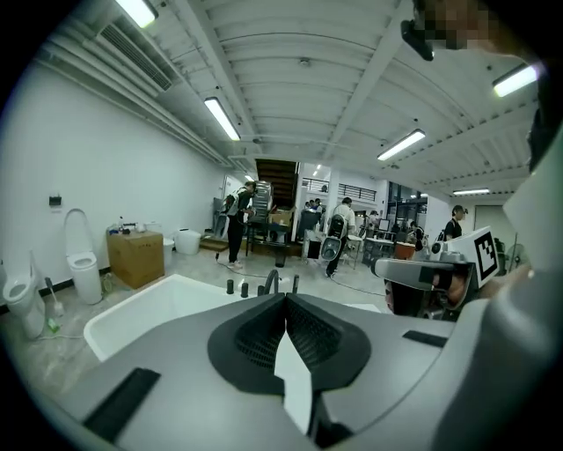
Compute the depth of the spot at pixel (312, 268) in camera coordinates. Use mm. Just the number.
2927
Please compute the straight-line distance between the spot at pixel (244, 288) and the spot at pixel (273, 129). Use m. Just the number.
3.041
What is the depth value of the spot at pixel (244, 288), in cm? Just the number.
75.4
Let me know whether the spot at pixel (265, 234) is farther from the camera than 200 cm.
yes
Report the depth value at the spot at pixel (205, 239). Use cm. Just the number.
343.0
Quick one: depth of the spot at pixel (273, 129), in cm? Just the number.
250.9
